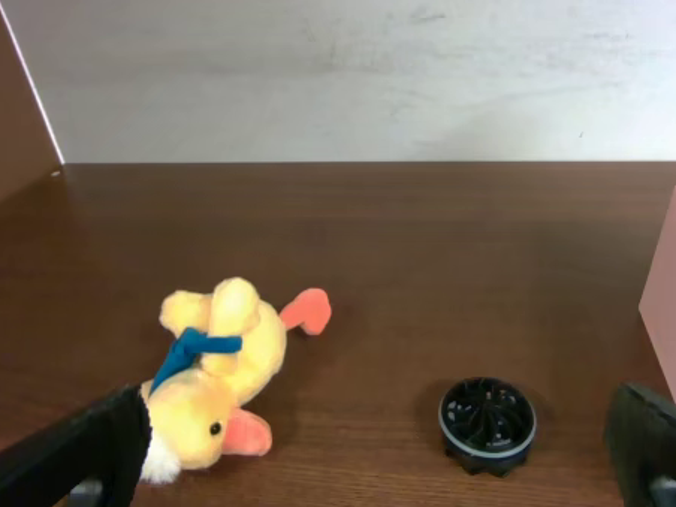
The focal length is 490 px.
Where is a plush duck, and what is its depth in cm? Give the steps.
Pixel: (226, 326)
Edges: (208, 465), (251, 286)
Size in pixels = sqrt((251 - 208)**2 + (465 - 286)**2) = 184 px
Physical size ~ 9.6 cm
Depth = focal length * physical size / size in pixels = 490 * 9.6 / 184 = 25.6 cm
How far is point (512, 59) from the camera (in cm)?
54.5
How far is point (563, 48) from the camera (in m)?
0.532
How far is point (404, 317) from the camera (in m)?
0.372
